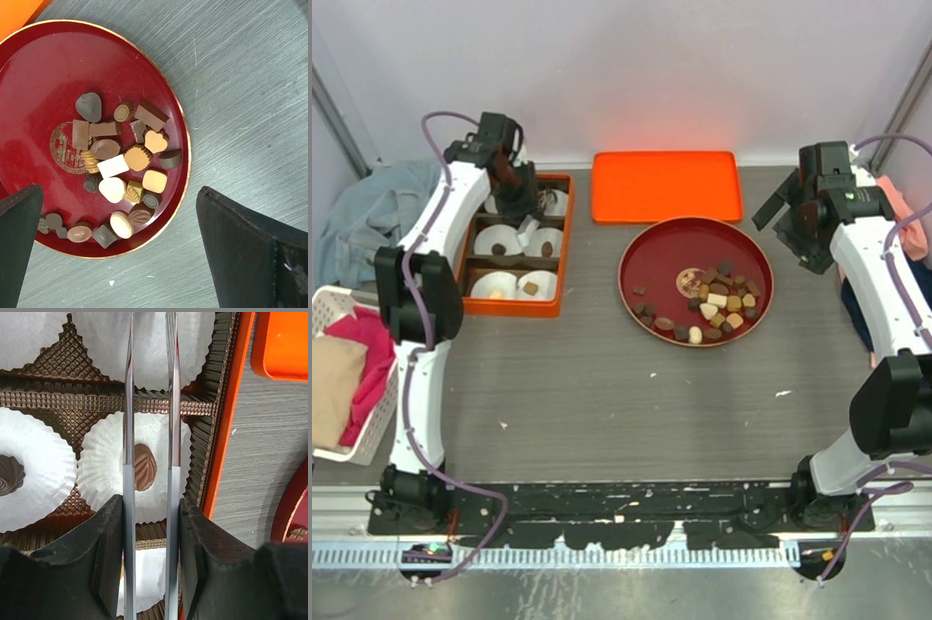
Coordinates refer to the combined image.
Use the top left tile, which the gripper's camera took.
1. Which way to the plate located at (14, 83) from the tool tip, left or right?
left
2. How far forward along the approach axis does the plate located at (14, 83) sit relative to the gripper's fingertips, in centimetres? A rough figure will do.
23
